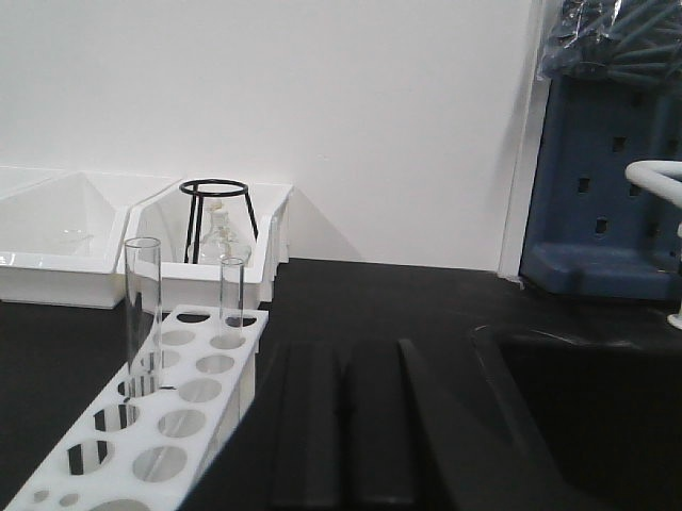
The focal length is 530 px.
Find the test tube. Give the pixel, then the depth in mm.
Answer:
[143,319], 293 mm

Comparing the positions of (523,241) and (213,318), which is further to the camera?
(523,241)

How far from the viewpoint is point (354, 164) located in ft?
2.473

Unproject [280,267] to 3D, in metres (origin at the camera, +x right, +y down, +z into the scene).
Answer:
(-0.087, 0.041, 0.756)

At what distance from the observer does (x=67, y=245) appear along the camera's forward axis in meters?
0.727

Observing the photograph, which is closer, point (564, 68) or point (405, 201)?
point (564, 68)

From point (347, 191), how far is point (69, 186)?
0.385 meters

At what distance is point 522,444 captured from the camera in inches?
16.35

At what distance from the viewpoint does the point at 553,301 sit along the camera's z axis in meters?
0.681

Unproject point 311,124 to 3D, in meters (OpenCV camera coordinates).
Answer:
(-0.042, -0.162, 0.739)

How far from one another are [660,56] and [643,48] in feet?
0.072

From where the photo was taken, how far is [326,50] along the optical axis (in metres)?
0.708

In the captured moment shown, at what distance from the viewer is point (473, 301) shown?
2.223ft

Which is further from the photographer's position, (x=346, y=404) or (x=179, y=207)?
(x=179, y=207)

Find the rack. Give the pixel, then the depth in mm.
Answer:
(161, 431), 264 mm

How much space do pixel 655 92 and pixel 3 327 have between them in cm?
77.9

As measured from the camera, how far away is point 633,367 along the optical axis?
0.589 m

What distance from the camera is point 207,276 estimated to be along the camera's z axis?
559 mm

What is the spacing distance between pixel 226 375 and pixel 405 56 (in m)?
0.533
